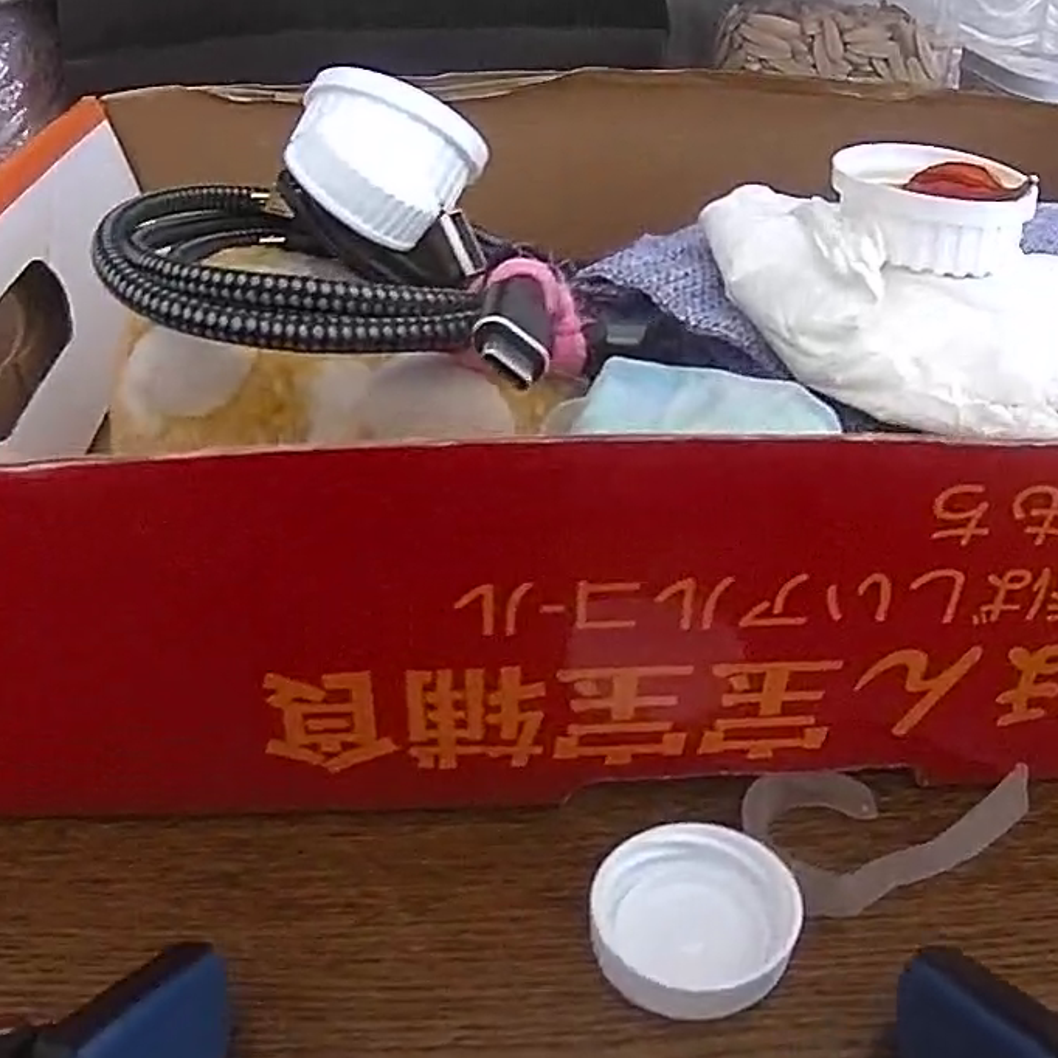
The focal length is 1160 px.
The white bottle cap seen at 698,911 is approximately 30 millimeters in width.
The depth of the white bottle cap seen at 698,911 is 160 millimeters.
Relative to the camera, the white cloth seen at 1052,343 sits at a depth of 187 millimeters.
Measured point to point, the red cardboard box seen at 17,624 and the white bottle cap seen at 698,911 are 105 millimeters apart.
